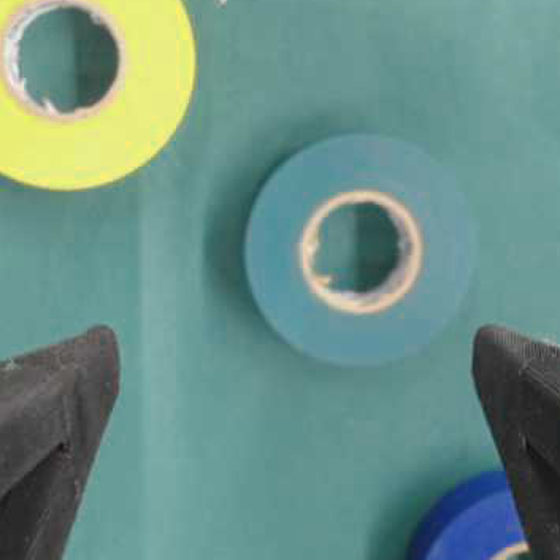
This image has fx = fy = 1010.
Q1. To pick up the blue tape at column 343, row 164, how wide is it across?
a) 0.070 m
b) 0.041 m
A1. a) 0.070 m

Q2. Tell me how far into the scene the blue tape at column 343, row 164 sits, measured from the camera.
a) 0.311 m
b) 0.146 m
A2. a) 0.311 m

